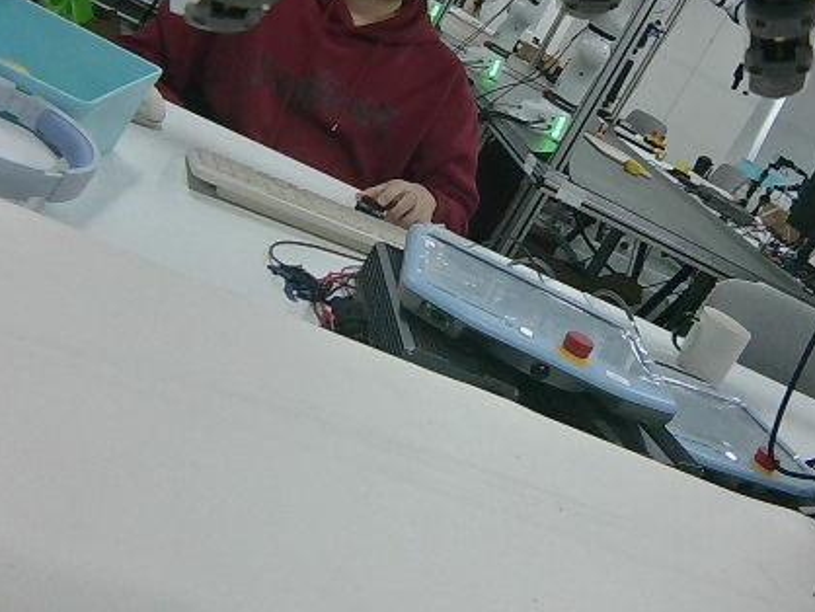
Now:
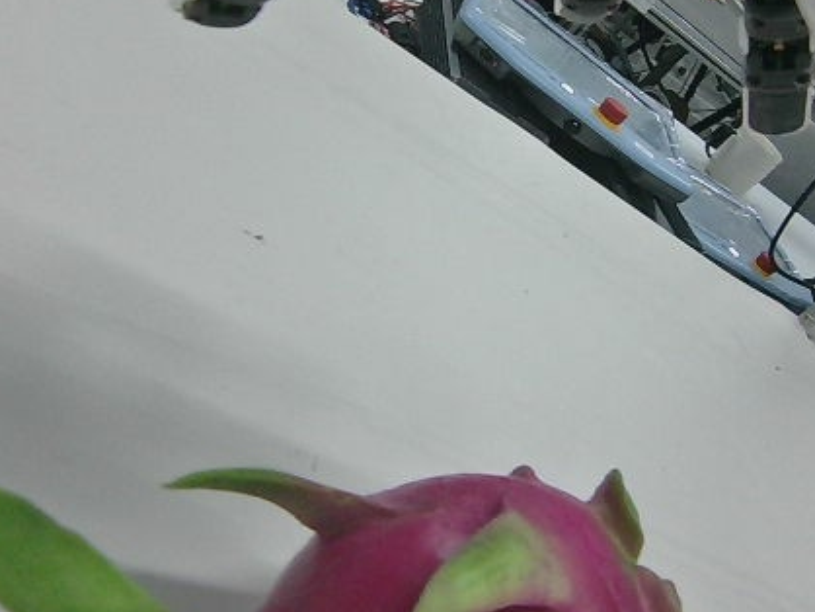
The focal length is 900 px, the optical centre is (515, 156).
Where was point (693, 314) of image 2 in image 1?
[713, 559]
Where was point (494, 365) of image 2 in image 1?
out of view
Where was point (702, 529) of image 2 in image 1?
out of view
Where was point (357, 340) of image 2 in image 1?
out of view
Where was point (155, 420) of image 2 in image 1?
out of view
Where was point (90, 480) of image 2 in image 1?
out of view
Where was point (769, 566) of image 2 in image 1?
out of view
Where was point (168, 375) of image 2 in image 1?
out of view
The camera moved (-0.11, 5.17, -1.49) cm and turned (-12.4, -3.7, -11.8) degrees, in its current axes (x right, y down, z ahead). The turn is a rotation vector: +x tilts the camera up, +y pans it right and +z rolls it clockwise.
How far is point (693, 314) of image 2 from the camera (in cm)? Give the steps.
Same point in image 1: (713, 559)
Lens distortion: small
Corrected for the turn = (713, 559) rotated by (12.4, 3.7, 11.8) degrees = (695, 382)
Shift in y = 382 − 314 = 68 px
Pixels from centre = 382 − 156 = 226 px
Depth = (focal length × move down − pixels from centre × move ahead) / shift = (900 × 5.17 − 226 × (-1.49)) / 68 = (4653 − (-336.74)) / 68 = 4989.74 / 68 = 73.4 cm
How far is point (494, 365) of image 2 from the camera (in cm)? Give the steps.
Same point in image 1: out of view, so can't triangulate
Depth ≈ 47.6 cm
